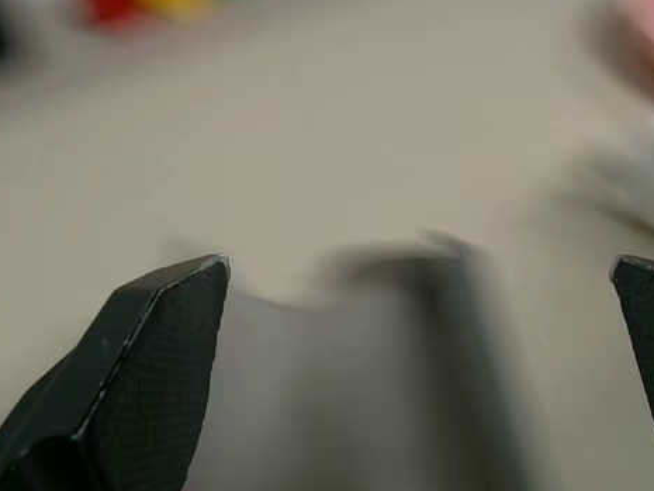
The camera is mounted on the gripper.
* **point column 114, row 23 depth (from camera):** 44.8 centimeters
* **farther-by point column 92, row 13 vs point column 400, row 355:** 25.2 centimeters
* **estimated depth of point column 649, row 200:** 22.3 centimeters
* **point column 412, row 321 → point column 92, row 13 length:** 39.4 centimeters
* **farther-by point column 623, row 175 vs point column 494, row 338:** 4.2 centimeters
